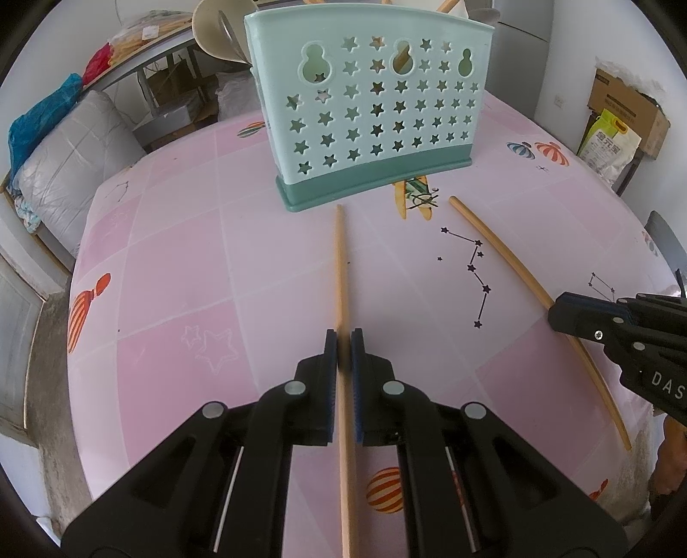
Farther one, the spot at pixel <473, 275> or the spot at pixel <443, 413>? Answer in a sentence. The more distant is the spot at pixel <473, 275>.
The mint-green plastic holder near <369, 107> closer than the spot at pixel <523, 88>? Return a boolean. True
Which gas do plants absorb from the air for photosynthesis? Carbon dioxide
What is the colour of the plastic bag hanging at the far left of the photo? The plastic bag at the far left is blue.
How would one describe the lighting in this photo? Fairly even indoor lighting
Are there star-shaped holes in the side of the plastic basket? Yes, the side of the basket has many star-shaped holes.
